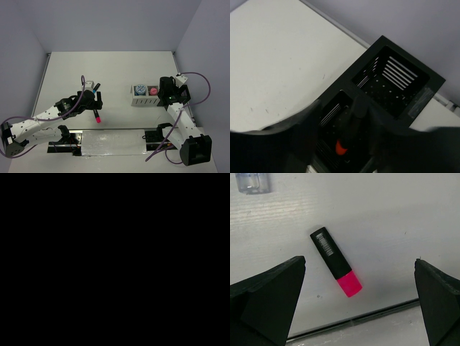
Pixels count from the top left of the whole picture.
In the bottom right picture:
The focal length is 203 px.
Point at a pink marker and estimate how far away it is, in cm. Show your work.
Position in the image: (336, 269)
Endpoints: (316, 231), (356, 293)
Size in pixels = √((356 - 316)² + (293 - 231)²) = 74 px
Real size ≈ 10.4 cm
Distance = focal length · real size / size in pixels = 203 · 10.4 / 74 = 28.5 cm
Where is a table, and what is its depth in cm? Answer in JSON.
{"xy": [408, 191], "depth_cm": 31.2}
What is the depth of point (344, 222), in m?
0.29
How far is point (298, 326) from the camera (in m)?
0.29
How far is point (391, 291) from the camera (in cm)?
32.1
